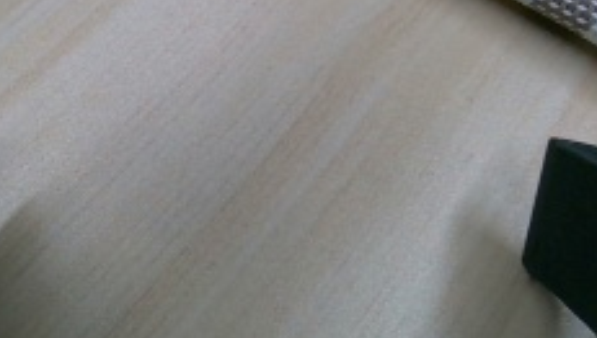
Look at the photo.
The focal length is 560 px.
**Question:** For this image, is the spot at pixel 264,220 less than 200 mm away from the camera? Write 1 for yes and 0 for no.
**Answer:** 1

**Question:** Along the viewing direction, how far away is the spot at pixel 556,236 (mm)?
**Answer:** 89

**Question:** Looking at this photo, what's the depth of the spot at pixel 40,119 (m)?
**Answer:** 0.102

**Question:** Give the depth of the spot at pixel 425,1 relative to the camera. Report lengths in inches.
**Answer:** 5.0

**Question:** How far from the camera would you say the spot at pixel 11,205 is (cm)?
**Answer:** 9.6

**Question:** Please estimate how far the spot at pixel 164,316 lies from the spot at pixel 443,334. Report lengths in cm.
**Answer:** 4.6

